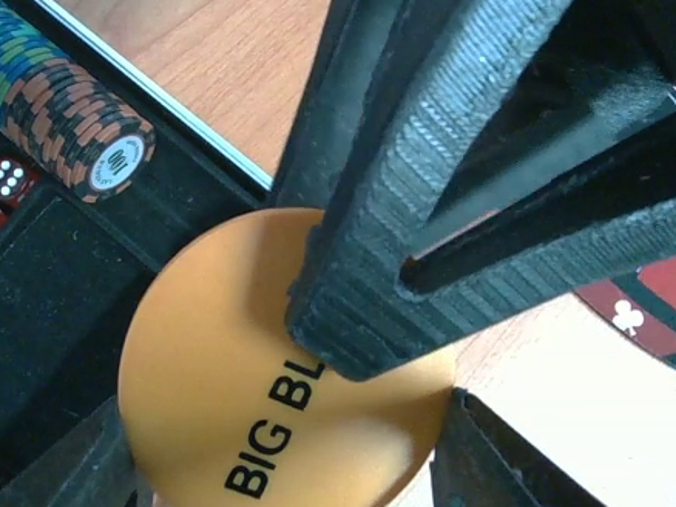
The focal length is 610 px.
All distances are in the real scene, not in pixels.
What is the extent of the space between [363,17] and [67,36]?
18.2 centimetres

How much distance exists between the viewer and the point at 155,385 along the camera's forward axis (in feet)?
0.265

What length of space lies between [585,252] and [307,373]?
3.9 centimetres

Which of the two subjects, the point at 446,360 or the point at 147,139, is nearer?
the point at 446,360

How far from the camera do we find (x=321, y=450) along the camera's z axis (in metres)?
0.088

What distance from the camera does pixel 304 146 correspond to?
0.090 metres

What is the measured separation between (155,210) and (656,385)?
23.8cm

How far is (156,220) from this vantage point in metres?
0.246

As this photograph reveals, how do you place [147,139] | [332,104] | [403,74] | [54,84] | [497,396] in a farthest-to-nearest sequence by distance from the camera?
[497,396], [147,139], [54,84], [332,104], [403,74]

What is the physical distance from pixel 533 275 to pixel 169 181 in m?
0.198

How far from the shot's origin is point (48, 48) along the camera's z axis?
21.6 centimetres

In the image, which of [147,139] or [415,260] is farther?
[147,139]

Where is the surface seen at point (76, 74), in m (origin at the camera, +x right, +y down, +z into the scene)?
(-0.098, -0.067, 0.215)

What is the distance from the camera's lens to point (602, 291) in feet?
0.947

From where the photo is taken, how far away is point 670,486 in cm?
28.8

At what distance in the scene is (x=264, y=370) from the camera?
8.3cm

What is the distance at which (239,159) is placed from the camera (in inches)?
9.06

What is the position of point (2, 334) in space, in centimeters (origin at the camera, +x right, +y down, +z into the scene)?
(-13.3, 3.3, 23.0)

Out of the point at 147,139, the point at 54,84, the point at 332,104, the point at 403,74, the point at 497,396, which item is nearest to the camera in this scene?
the point at 403,74

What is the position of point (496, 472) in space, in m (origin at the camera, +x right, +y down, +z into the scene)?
(0.018, 0.025, 0.074)

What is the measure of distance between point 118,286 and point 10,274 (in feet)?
0.143

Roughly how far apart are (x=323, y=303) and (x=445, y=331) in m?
0.017

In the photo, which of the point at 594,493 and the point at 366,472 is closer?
the point at 366,472
